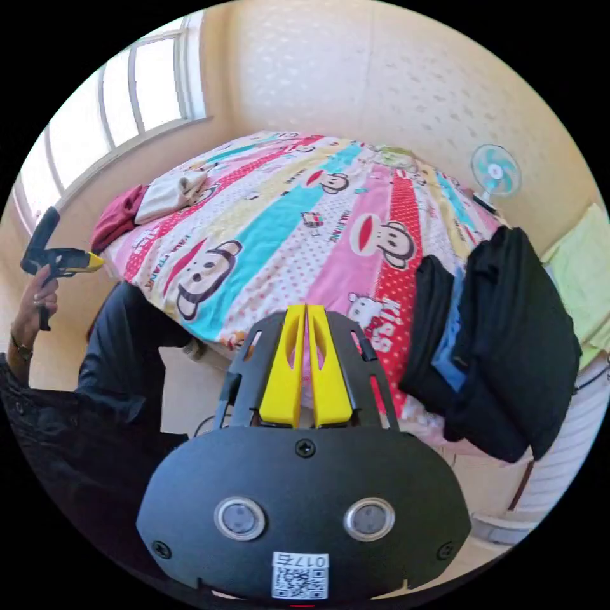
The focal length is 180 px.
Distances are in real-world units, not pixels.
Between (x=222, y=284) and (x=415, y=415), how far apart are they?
1.178 ft

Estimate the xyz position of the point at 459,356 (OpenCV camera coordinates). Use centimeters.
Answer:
(18.7, 5.5, 16.6)

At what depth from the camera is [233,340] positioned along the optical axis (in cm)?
24.3

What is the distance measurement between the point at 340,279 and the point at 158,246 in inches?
16.23

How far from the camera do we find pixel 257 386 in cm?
6.8

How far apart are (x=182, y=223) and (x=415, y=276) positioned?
1.850 feet

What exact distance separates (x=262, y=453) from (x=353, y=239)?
1.242ft

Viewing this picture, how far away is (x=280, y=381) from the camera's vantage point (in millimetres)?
70

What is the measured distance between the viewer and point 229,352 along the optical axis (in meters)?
0.264

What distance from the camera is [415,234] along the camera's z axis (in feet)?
1.236

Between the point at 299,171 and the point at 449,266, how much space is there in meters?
0.560

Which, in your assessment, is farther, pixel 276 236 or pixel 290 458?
pixel 276 236

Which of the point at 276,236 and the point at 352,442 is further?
the point at 276,236

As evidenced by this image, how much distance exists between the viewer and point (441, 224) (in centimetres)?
41.5

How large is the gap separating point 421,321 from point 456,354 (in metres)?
0.067

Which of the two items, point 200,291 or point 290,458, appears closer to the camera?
point 290,458

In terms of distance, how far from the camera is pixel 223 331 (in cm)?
24.9

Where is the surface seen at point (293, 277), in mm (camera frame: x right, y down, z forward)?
(-21, -56, 293)

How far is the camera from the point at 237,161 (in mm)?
591

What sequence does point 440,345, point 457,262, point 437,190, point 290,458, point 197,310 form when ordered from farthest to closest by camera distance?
point 437,190, point 457,262, point 197,310, point 440,345, point 290,458

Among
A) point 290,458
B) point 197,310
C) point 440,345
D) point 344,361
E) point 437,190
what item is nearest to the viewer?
point 290,458

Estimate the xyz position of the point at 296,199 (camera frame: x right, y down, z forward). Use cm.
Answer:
(-2.5, -29.7, 42.5)

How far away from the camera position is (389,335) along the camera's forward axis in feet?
0.793
